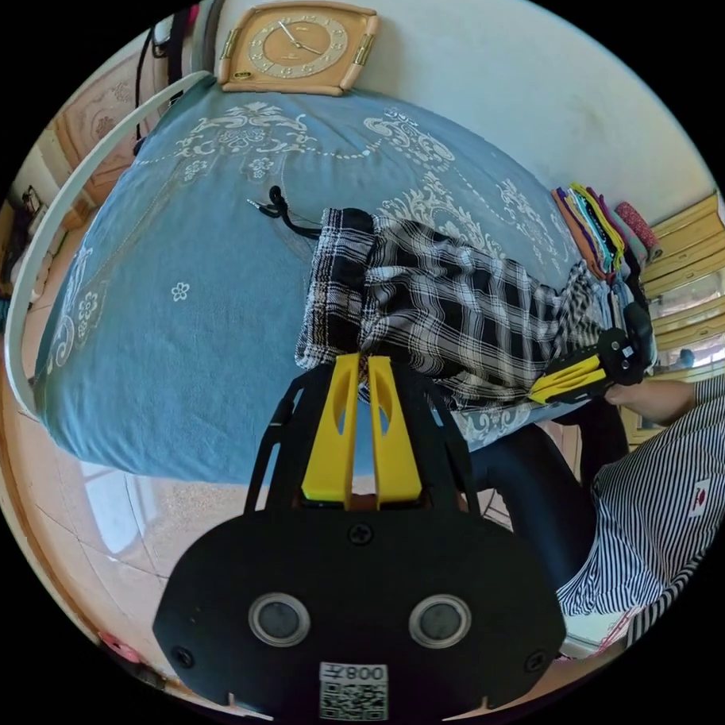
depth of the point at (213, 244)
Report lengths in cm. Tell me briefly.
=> The distance between the lens and the point at (213, 244) is 24.2 cm.
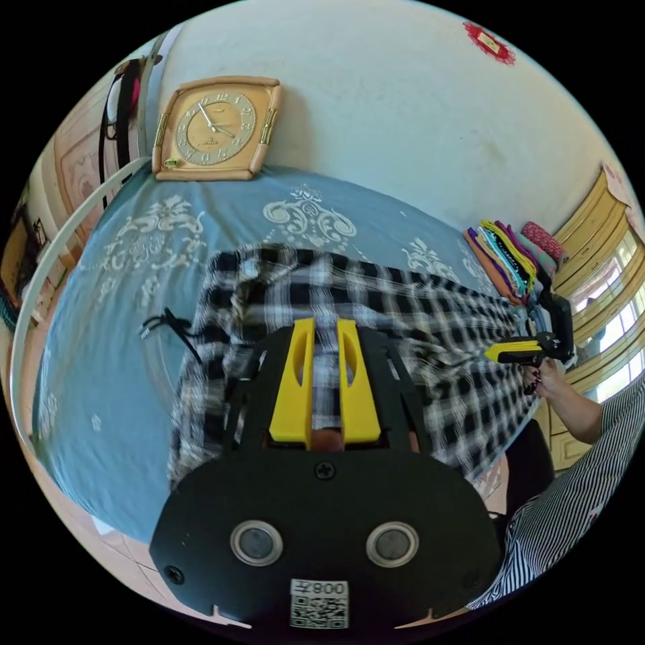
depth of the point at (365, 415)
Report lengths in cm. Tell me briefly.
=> The distance between the lens and the point at (365, 415) is 6.8 cm.
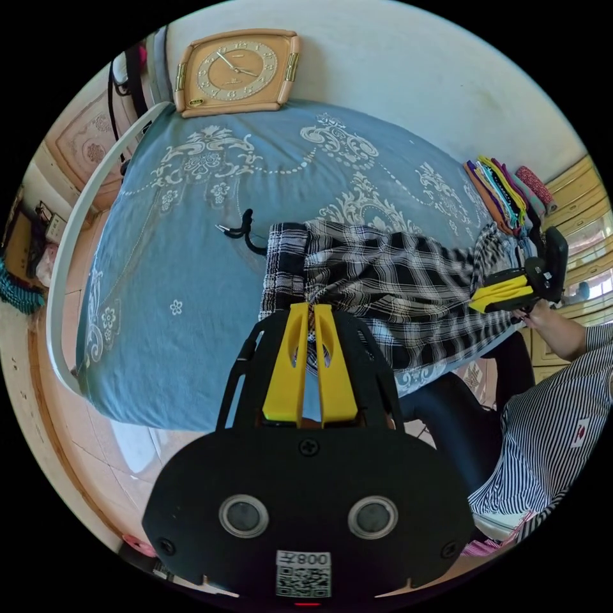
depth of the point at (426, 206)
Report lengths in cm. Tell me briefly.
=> The distance between the lens and the point at (426, 206) is 47.3 cm.
